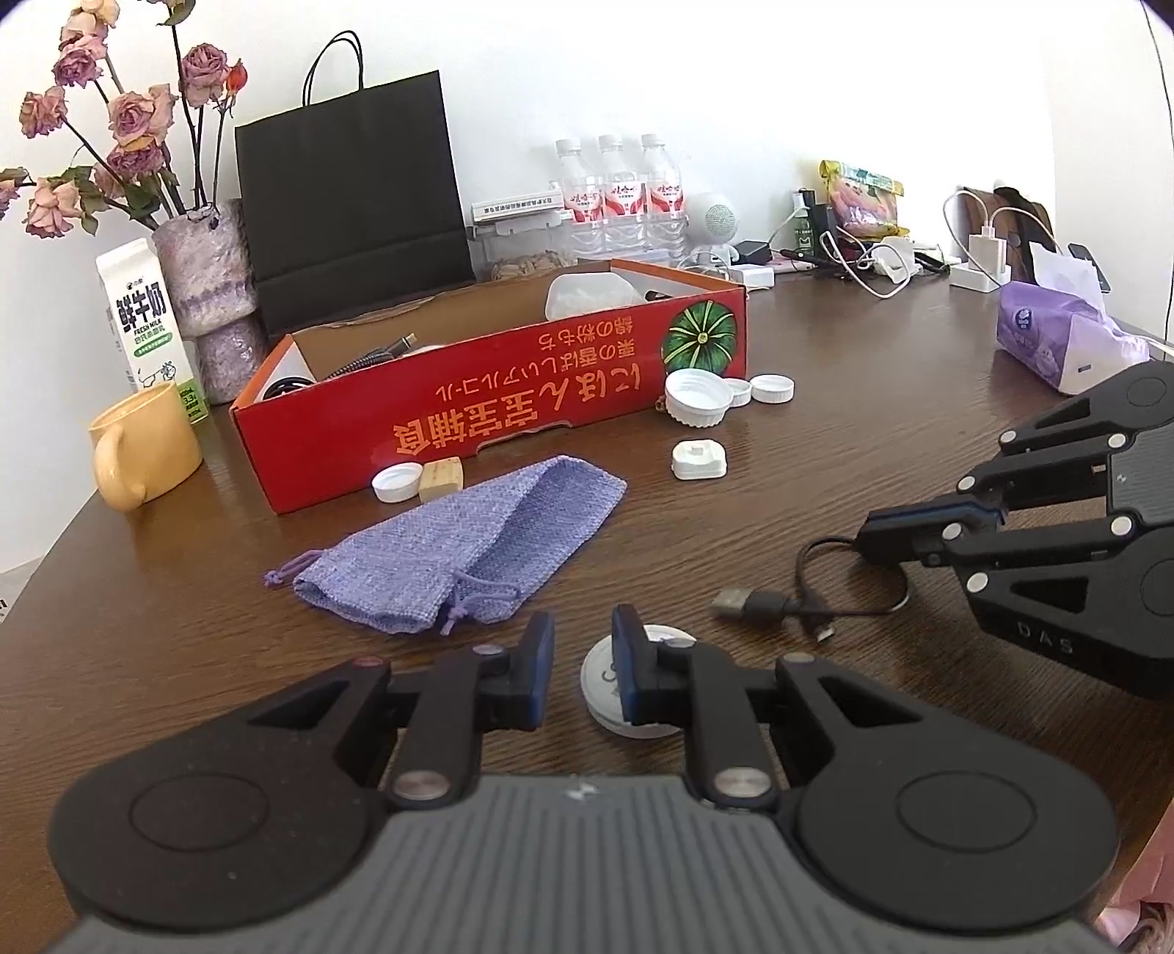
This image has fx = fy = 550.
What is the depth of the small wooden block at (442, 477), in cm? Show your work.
Real size: about 2.4 cm
Edges: (419, 484), (462, 473)
Size in pixels = sqrt((462 - 419)^2 + (484 - 473)^2) = 44 px
Distance from the camera = focal length * real size / size in pixels = 550 * 2.4 / 44 = 30.0 cm
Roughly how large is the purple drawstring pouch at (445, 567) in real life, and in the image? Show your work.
Real size: about 13.4 cm
Edges: (330, 610), (614, 507)
Size in pixels = sqrt((614 - 330)^2 + (610 - 507)^2) = 302 px
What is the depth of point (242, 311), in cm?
52.5
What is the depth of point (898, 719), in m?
0.070
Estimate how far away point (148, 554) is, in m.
0.278
